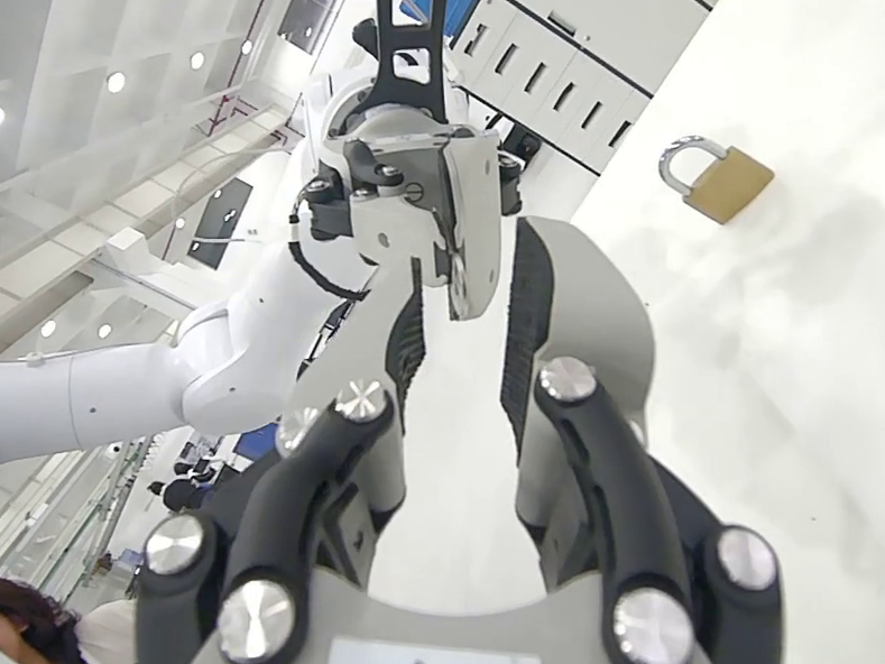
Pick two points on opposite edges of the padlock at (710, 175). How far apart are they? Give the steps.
Real span ≈ 4.1 cm
Edges: (691, 207), (728, 148)
Span in pixels = √((728 − 691)² + (207 − 148)²) = 70 px
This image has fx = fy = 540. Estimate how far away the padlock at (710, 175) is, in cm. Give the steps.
Depth = focal length × real span / span in pixels = 540 × 4.1 / 70 = 31.6 cm
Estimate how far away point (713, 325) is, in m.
0.308
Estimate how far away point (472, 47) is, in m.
1.758
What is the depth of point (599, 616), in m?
0.058
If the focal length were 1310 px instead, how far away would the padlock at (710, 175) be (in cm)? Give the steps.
Depth = focal length × real span / span in pixels = 1310 × 4.1 / 70 = 76.7 cm
